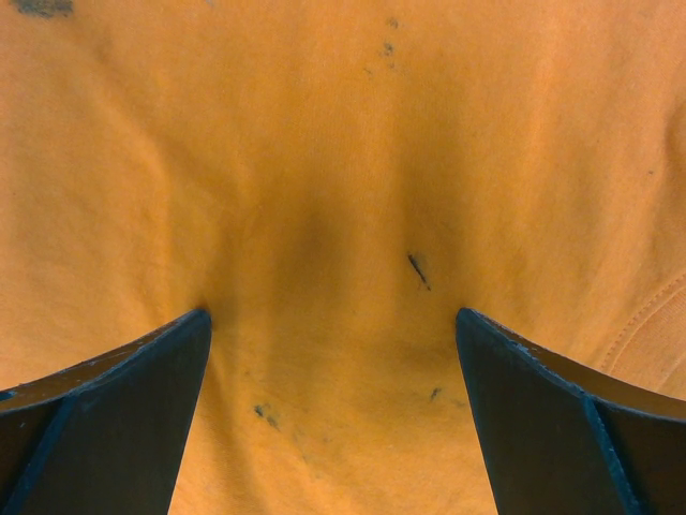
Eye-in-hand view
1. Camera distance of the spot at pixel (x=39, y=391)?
Close to 7.7cm.
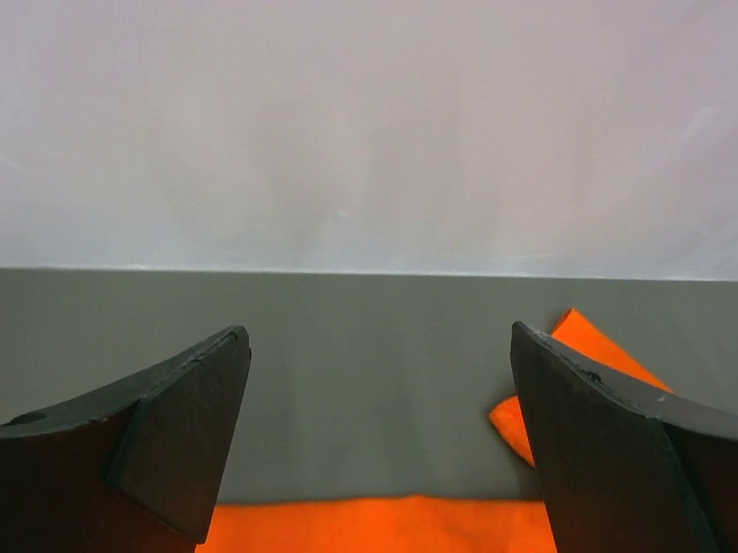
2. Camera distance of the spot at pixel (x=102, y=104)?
Close to 20.9cm.
